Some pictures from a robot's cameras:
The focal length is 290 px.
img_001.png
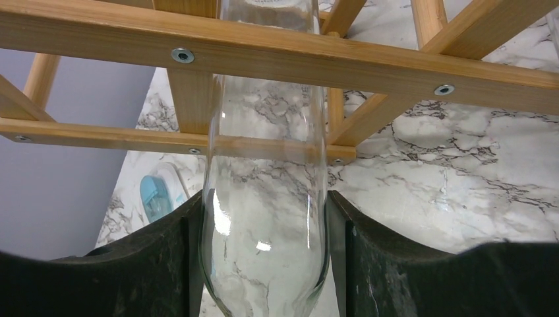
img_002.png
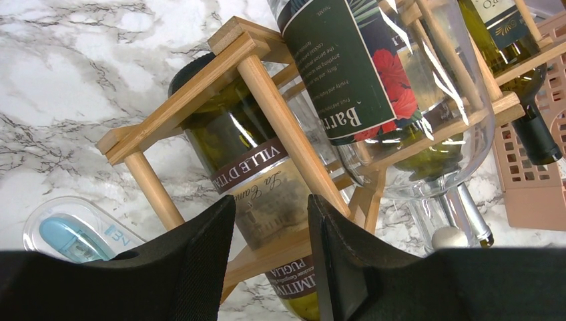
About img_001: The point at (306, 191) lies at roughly 123 millimeters from the camera.
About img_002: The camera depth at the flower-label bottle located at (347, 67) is 149 millimeters.
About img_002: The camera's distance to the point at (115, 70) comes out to 339 millimeters.
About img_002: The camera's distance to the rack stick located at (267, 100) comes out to 159 millimeters.
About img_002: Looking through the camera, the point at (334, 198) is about 153 millimeters away.
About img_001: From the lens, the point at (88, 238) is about 430 millimeters away.
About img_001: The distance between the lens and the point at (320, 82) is 121 millimeters.
